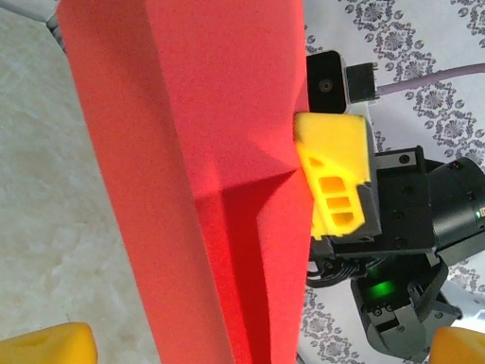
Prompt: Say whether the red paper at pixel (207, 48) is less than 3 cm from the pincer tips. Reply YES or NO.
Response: NO

